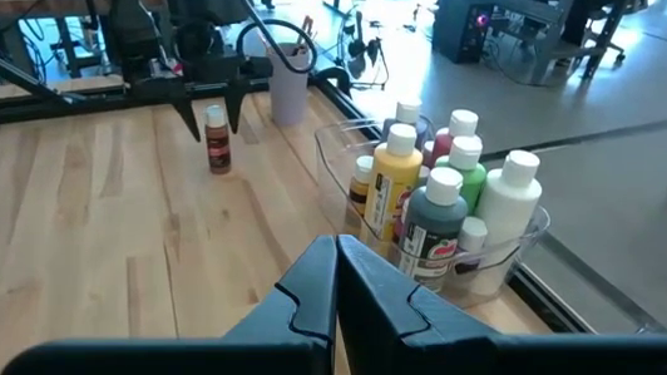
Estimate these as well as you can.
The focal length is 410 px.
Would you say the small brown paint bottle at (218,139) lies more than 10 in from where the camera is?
Yes.

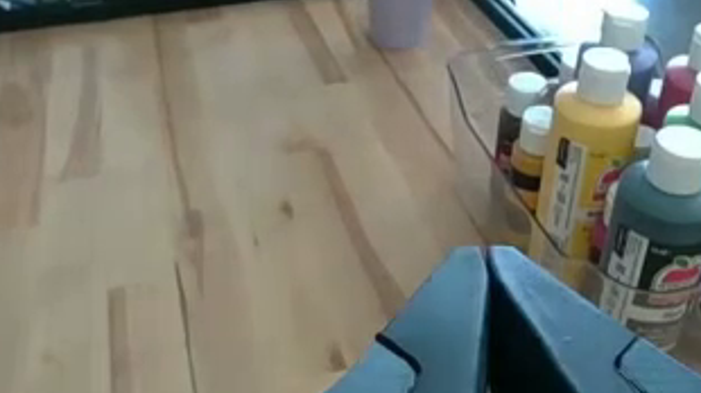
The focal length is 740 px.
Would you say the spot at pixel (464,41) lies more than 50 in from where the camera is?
No.

